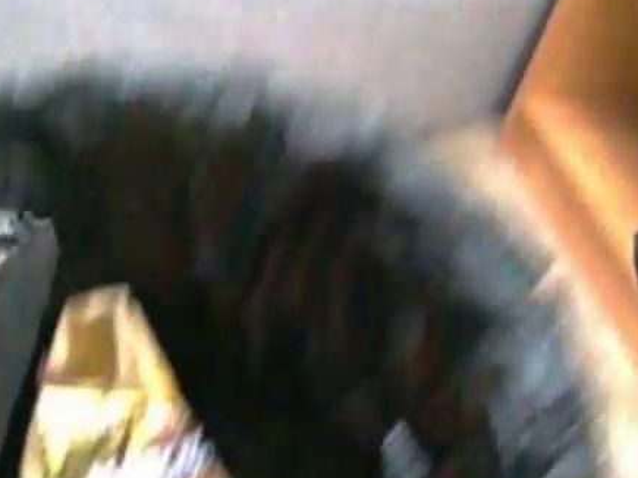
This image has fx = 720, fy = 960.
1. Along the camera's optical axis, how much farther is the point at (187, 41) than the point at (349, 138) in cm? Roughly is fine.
About 45cm
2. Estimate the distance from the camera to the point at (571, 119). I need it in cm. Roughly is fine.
About 97cm
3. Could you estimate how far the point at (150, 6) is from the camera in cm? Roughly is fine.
About 67cm
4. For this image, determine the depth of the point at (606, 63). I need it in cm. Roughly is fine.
About 97cm
